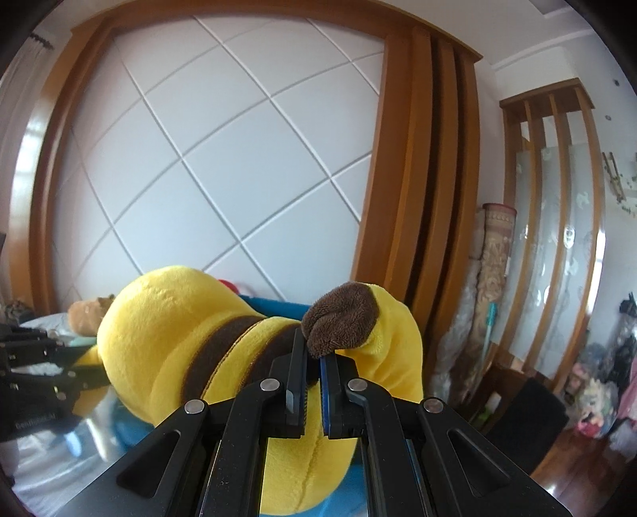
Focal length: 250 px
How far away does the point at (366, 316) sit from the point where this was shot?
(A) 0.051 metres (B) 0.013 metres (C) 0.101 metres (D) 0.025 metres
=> (C)
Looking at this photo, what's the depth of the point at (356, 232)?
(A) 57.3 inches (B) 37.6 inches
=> (B)
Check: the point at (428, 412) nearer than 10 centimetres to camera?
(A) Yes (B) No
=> (A)
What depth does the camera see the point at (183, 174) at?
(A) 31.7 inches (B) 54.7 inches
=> (A)
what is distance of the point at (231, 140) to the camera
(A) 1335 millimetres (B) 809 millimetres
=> (B)
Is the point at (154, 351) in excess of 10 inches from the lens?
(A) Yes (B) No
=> (B)
